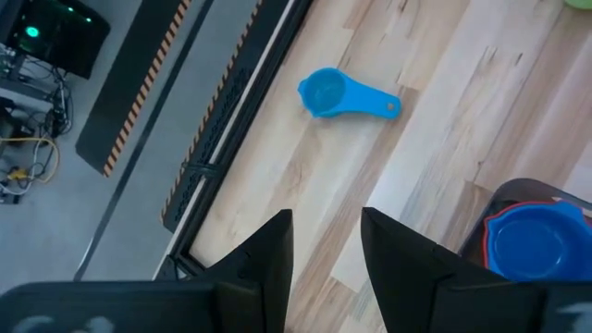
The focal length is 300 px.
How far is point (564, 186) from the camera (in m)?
0.31
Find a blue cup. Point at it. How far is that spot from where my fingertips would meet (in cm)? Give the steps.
Where the fingertips would meet: pixel (326, 222), depth ≈ 11.0 cm
Blue cup: pixel (334, 95), depth ≈ 42.5 cm
Ahead = object depth - fingertip depth = 42.5 - 11.0 = 31.5 cm
Right of the fingertips ≈ 4.0 cm
Down from the fingertips ≈ -12.4 cm
Distance = √(ahead² + right² + down²) = √(31.5² + 4.0² + (-12.4)²) = 34.1 cm
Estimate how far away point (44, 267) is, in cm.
203.0
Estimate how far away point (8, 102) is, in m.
2.44
